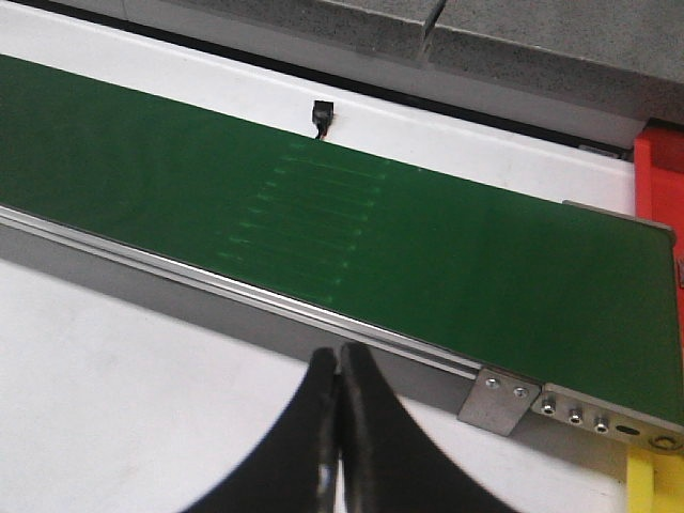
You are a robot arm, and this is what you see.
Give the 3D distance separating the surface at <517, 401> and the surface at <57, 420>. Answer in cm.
Best guess: 28.0 cm.
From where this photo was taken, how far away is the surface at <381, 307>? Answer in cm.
31.5 cm or so.
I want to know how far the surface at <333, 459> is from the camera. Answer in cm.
7.7 cm.
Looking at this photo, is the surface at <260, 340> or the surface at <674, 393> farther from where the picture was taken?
The surface at <260, 340>, it's more distant.
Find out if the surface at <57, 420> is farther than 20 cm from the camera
Yes.
